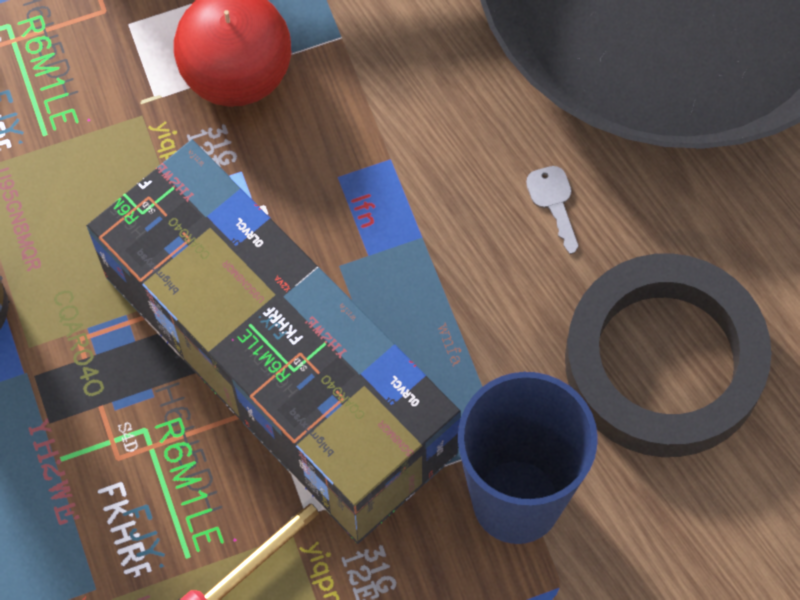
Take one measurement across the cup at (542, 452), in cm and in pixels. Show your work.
Actual size ~ 6.6 cm
Edges: (464, 471), (596, 439)
Size in the image = sqrt((596 - 464)**2 + (471 - 439)**2) = 136 px
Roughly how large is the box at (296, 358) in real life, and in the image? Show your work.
Actual size ~ 22.0 cm
Edges: (134, 186), (419, 488)
Size in the image = sqrt((419 - 134)**2 + (488 - 186)**2) = 415 px
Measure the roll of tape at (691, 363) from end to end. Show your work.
Actual size ~ 10.8 cm
Edges: (570, 323), (763, 387)
Size in the image = sqrt((763 - 570)**2 + (387 - 323)**2) = 203 px
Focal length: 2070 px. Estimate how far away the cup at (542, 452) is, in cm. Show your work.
Depth = focal length * actual size / size in the image = 2070 * 6.6 / 136 = 100.5 cm
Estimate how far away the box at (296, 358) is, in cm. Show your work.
Depth = focal length * actual size / size in the image = 2070 * 22.0 / 415 = 109.7 cm
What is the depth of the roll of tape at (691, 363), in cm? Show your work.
Depth = focal length * actual size / size in the image = 2070 * 10.8 / 203 = 110.1 cm
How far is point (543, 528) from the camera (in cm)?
107.4
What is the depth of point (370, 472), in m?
1.039
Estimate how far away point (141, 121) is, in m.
1.195
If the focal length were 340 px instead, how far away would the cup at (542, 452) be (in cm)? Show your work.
Depth = focal length * actual size / size in the image = 340 * 6.6 / 136 = 16.5 cm
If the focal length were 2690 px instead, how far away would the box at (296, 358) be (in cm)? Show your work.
Depth = focal length * actual size / size in the image = 2690 * 22.0 / 415 = 142.6 cm
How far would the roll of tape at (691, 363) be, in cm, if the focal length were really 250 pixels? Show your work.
Depth = focal length * actual size / size in the image = 250 * 10.8 / 203 = 13.3 cm
